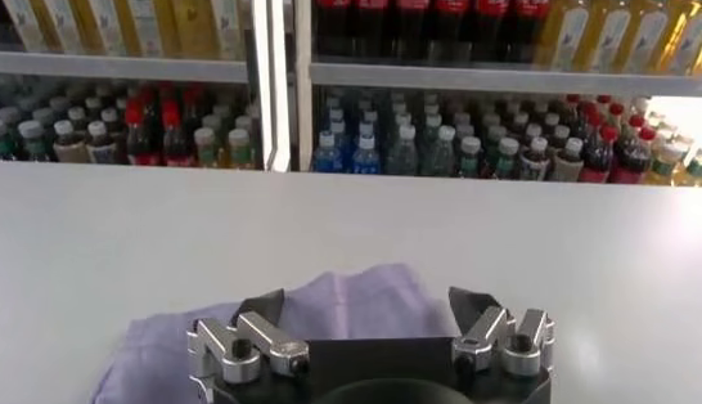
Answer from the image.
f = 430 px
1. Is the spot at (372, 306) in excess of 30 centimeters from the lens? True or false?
False.
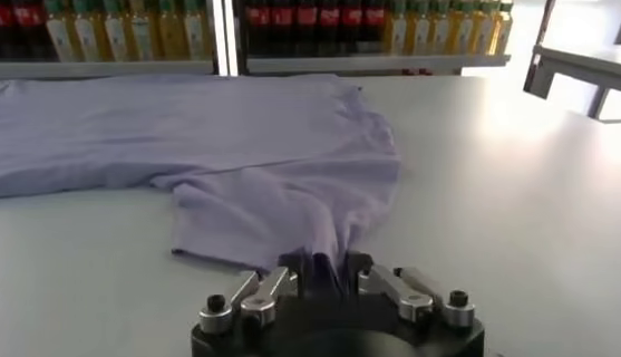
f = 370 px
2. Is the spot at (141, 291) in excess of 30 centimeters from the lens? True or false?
False.
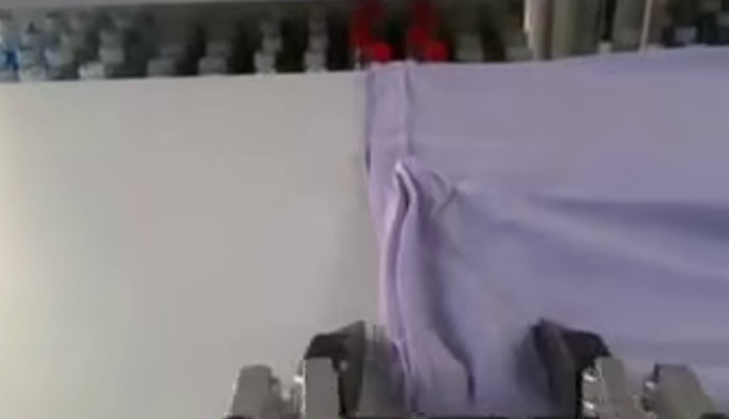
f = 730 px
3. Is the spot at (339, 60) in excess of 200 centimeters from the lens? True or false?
False.
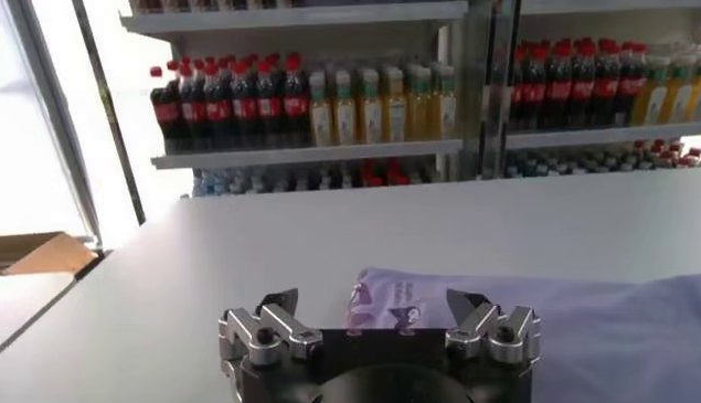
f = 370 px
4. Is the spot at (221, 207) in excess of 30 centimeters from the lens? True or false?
True.
